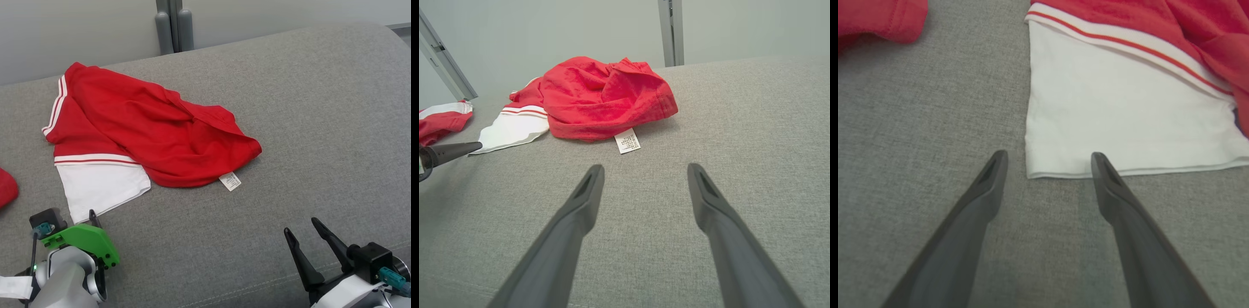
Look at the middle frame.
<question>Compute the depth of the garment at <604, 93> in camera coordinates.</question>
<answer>Looks like 30.5 cm.</answer>
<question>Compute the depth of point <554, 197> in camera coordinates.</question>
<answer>Looks like 23.8 cm.</answer>
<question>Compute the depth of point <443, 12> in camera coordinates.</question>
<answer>Looks like 85.6 cm.</answer>
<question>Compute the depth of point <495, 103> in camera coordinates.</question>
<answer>Looks like 50.6 cm.</answer>
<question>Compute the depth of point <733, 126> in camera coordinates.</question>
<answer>Looks like 24.7 cm.</answer>
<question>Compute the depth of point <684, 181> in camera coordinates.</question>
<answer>Looks like 20.9 cm.</answer>
